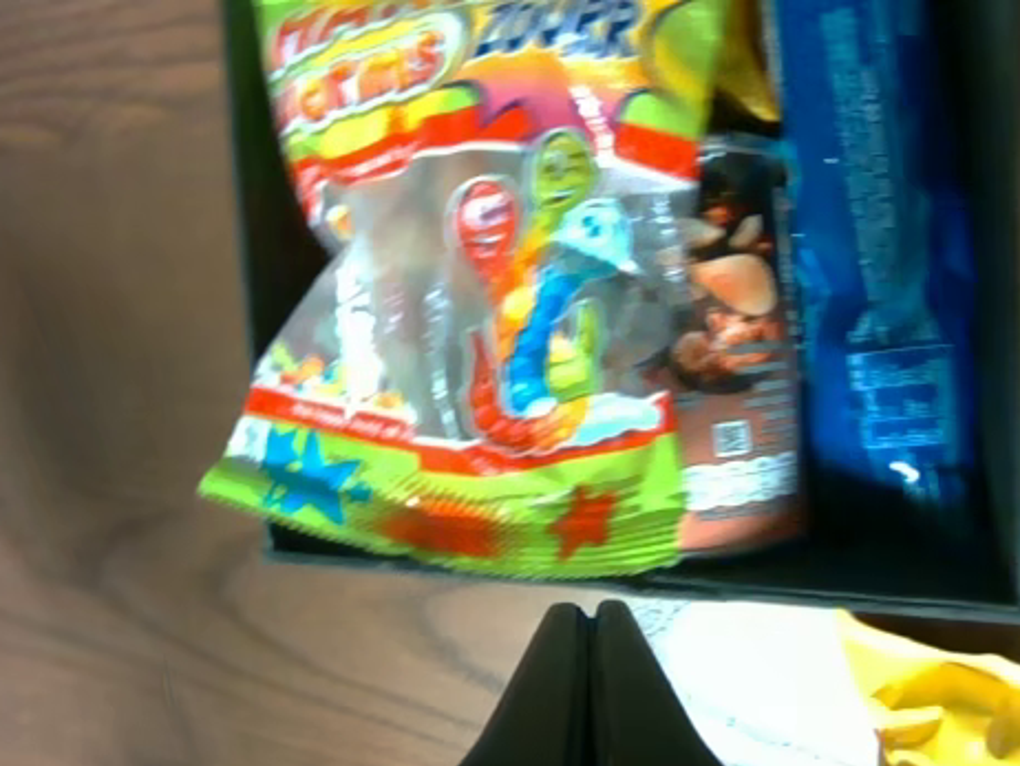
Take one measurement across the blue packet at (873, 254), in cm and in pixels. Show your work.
Actual size ≈ 4.1 cm
Opposite edges: (795, 261), (967, 246)
Size in the image = sqrt((967 - 795)^2 + (261 - 246)^2) = 173 px
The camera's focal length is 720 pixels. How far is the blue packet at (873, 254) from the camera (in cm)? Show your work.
Depth = focal length * actual size / size in the image = 720 * 4.1 / 173 = 17.1 cm
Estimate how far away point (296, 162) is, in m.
0.188
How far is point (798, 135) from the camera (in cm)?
17.0
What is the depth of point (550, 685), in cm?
7.2
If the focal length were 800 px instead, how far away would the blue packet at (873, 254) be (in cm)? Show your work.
Depth = focal length * actual size / size in the image = 800 * 4.1 / 173 = 19.0 cm
